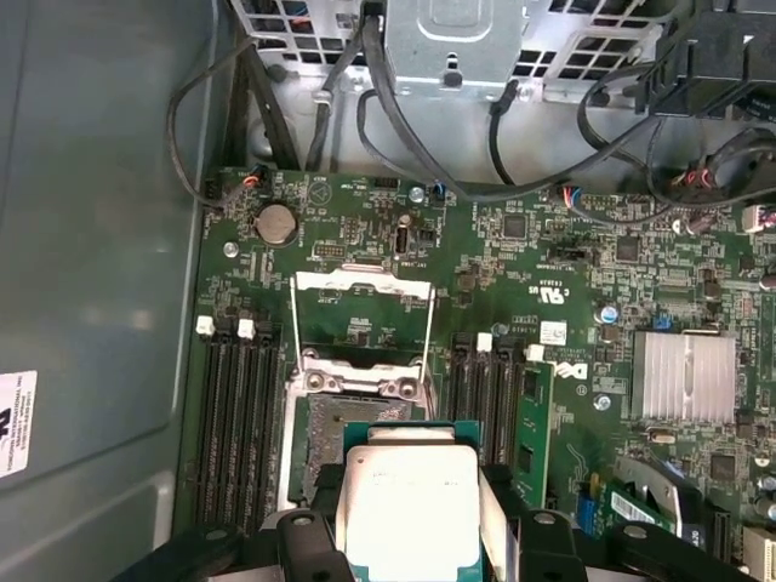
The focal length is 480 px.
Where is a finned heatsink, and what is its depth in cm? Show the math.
Position in the image: (685, 377)
Opposite edges: (682, 421), (686, 333)
Apparent size = √((686 - 682)² + (421 - 333)²) = 88 px
Real size ≈ 4.2 cm
Distance from the camera = focal length × real size / apparent size = 480 × 4.2 / 88 = 22.9 cm
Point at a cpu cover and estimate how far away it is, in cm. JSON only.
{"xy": [365, 285], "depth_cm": 24.6}
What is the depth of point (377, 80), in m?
0.184
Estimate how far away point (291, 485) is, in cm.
24.0
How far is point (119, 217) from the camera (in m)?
0.184
